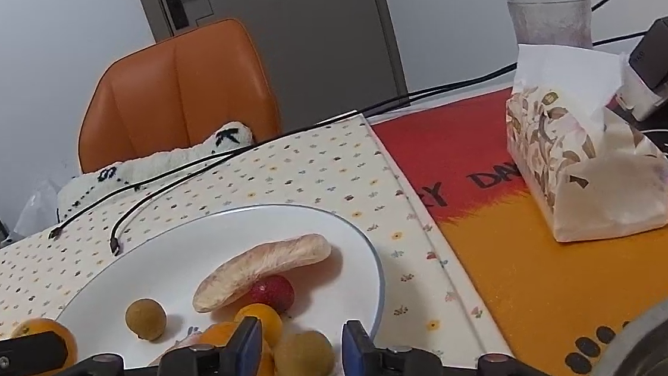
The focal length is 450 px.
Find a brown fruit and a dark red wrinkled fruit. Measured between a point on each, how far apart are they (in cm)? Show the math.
Brown fruit: pixel (143, 316), depth ≈ 25.9 cm
Dark red wrinkled fruit: pixel (275, 292), depth ≈ 24.5 cm
Difference across the image ≈ 8.6 cm
Depth difference = 25.9 - 24.5 = 1.4 cm
Total distance = √(difference across the image² + depth difference²) = √(8.6² + 1.4²) = 8.7 cm
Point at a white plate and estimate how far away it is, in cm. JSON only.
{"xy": [341, 290], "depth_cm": 23.6}
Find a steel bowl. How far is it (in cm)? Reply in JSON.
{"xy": [665, 373], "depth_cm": 11.6}
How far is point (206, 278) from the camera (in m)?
0.274
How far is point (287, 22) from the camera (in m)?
1.581
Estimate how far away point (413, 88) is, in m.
1.665
